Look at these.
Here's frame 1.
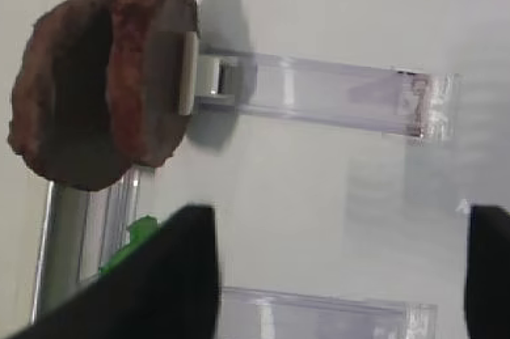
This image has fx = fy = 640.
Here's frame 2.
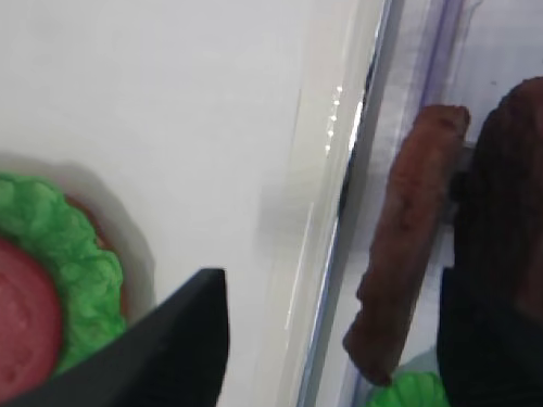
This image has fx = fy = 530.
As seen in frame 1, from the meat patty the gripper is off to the right.
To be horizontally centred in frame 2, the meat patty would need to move left.
